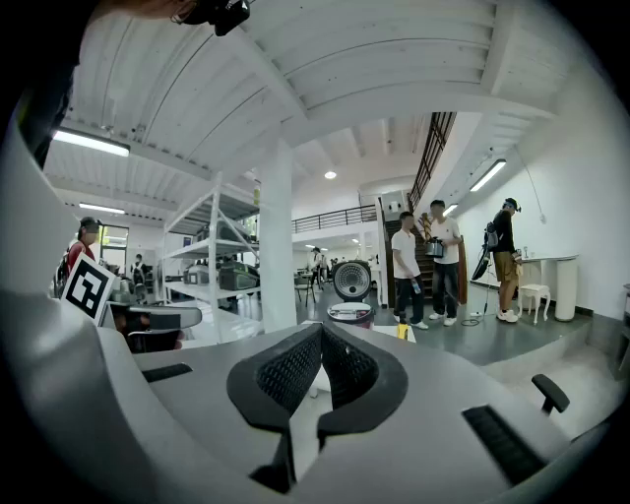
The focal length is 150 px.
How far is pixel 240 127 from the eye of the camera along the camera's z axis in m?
1.368

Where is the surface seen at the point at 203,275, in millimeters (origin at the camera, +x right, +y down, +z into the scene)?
(-1379, 287, 1438)

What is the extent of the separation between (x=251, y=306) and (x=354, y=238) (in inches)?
196.16

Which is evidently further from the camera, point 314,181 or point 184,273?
point 314,181

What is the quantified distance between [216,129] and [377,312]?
377.5 centimetres

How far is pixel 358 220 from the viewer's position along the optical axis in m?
6.502

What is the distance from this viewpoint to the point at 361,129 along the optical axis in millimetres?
4270

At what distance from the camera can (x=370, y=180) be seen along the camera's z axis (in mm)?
6105

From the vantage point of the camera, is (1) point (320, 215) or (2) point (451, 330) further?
(1) point (320, 215)

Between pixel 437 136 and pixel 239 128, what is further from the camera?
pixel 437 136

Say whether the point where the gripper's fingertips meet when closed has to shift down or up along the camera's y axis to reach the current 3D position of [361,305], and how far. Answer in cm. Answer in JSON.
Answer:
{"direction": "down", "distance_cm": 29.4}

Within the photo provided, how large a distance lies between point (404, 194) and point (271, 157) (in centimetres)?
629.4

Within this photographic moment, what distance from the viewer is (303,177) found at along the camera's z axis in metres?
6.800

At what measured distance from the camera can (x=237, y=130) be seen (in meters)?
1.401

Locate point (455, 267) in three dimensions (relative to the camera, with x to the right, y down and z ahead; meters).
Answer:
(1.820, 0.231, 1.623)

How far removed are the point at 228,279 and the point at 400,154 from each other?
7.433 metres

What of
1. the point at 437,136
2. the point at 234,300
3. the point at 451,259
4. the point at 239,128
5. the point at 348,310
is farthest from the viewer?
the point at 234,300

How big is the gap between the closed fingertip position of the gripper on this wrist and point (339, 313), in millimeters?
646

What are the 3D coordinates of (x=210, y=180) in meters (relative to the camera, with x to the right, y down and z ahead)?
(-1.955, -1.219, 2.084)

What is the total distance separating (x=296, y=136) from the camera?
4.788 feet

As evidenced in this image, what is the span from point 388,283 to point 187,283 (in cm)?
321.2

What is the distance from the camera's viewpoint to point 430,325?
1748mm

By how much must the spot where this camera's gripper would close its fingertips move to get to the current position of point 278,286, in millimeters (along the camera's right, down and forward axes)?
(-386, 272, 1161)

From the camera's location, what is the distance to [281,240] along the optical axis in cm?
136.0

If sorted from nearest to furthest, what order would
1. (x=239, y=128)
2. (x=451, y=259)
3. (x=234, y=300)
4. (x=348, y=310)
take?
(x=348, y=310)
(x=239, y=128)
(x=451, y=259)
(x=234, y=300)

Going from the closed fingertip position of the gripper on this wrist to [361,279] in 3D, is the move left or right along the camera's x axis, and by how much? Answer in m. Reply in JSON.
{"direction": "right", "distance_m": 0.271}

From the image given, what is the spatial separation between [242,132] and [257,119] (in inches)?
11.48
